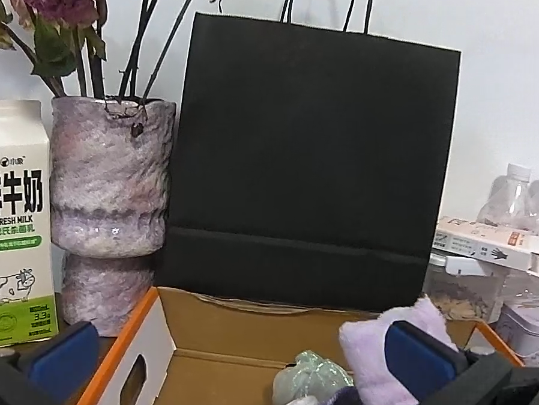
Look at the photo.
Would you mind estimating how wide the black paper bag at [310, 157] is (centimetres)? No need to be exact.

Somewhere near 25 cm.

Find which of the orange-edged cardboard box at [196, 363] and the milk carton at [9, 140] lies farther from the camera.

It's the orange-edged cardboard box.

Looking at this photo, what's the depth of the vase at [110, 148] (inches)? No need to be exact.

The depth is 15 in.

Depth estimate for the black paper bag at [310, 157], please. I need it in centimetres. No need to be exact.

I'd estimate 40 cm.

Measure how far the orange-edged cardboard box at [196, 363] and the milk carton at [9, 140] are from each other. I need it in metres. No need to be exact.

Straight line: 0.27 m.

